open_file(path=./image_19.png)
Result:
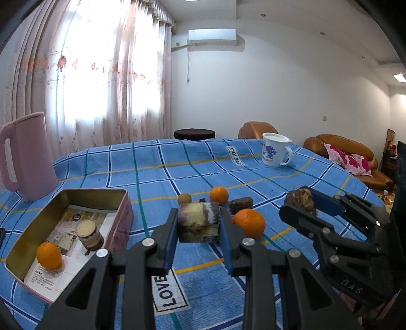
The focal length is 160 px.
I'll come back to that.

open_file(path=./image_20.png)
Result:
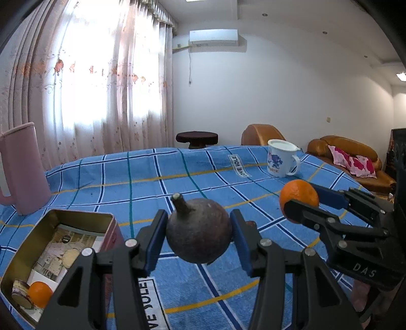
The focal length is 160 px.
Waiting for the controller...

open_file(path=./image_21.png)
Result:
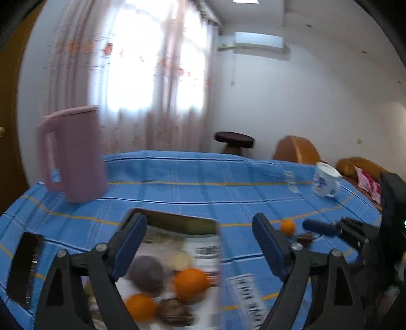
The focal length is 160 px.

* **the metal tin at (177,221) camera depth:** 0.243m
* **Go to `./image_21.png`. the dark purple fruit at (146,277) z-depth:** 0.135m
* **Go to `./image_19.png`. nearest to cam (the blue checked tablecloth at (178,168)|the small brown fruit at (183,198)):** The small brown fruit
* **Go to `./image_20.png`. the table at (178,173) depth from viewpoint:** 0.412m
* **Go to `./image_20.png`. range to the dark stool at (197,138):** 2.056m
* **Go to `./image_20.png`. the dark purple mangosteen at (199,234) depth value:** 0.089m
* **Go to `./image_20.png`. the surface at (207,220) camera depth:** 0.094m
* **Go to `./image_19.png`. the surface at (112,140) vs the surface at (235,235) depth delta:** 1.187m
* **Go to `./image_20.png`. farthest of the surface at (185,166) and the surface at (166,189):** The surface at (185,166)
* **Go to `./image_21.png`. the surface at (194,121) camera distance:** 2.083m
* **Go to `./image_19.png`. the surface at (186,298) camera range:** 0.117m
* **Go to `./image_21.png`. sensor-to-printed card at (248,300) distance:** 0.147m
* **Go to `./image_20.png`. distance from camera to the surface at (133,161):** 0.401m
